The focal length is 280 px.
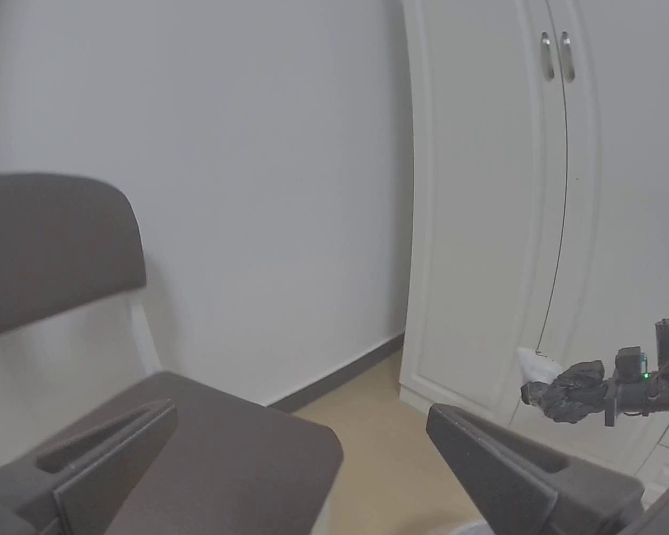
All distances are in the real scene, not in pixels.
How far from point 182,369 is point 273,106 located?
28.51 inches

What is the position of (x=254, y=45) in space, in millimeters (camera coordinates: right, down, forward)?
(-188, -574, 568)

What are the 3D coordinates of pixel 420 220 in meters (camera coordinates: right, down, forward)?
(0.249, -0.134, 0.781)

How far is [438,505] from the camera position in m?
0.56

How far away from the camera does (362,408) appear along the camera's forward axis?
0.94 metres

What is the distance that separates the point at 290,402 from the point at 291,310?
343 mm

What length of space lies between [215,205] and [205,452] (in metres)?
0.52

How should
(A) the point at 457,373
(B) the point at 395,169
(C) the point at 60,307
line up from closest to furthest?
(C) the point at 60,307 → (A) the point at 457,373 → (B) the point at 395,169

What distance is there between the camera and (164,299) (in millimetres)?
554

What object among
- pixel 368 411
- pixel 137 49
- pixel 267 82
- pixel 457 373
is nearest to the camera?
pixel 137 49

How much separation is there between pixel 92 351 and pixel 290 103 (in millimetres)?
789

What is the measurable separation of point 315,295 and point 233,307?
275 millimetres

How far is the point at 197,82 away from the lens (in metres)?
0.50

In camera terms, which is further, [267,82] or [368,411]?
[368,411]

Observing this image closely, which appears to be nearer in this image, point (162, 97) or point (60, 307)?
point (60, 307)

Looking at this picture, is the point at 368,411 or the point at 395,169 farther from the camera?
the point at 395,169

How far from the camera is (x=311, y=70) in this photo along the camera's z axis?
2.294 feet

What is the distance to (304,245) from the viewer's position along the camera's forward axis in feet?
2.64

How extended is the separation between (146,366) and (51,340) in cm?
23.6

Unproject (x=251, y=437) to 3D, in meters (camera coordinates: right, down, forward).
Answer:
(-0.103, 0.222, 0.311)

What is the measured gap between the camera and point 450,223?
2.336ft

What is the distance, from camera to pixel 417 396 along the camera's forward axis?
35.90 inches

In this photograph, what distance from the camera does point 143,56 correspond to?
40.9cm
